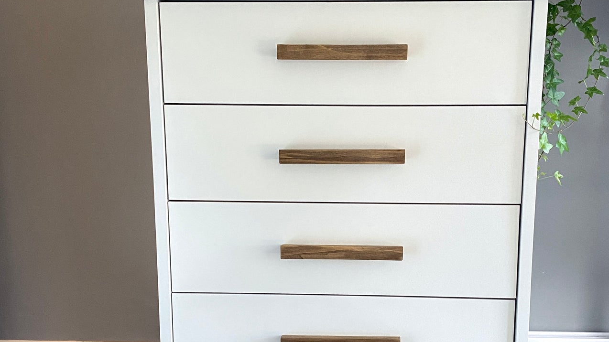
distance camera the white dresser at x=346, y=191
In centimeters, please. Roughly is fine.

~170 centimeters

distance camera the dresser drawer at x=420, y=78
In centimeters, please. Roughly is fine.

~165 centimeters

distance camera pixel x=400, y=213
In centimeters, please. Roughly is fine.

~169 centimeters

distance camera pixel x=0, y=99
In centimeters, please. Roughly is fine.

~215 centimeters

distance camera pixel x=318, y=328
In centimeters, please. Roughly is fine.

~174 centimeters

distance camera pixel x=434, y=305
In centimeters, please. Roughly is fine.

~172 centimeters

